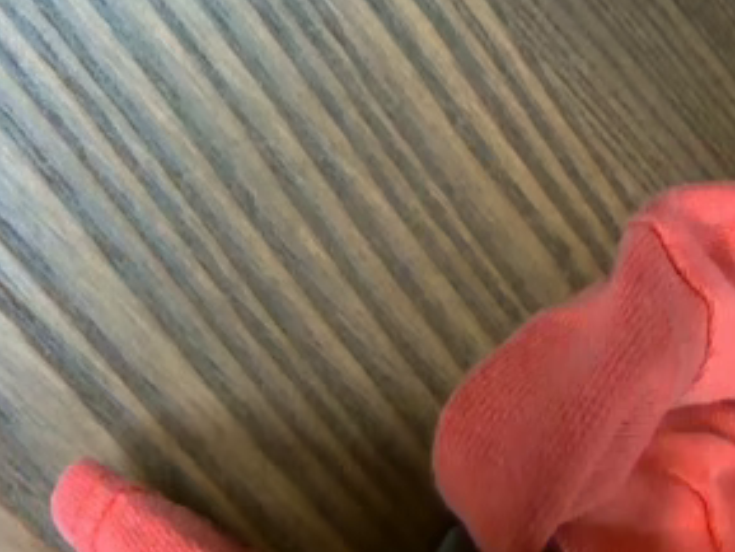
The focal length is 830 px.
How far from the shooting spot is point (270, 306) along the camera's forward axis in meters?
0.153

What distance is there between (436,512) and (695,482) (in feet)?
0.167

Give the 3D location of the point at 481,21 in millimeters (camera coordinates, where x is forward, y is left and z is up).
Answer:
(146, -21, 46)

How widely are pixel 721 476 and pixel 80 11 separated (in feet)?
0.444

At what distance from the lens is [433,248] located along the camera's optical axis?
0.503 ft

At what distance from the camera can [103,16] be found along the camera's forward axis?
0.143m

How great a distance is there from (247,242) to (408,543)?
66 millimetres

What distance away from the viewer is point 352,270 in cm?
15.3

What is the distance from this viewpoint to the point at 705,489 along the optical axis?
0.465 ft

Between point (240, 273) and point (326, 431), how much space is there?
0.034 meters

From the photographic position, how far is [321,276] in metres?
0.153

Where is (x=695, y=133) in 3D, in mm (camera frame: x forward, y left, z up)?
(152, -64, 28)

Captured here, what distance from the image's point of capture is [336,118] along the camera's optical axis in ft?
0.486

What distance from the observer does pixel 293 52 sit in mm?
146

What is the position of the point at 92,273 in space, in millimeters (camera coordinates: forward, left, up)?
(150, 46, 0)

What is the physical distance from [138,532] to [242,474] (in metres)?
0.021

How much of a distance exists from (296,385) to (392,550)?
0.128 ft

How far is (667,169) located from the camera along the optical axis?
0.153 metres
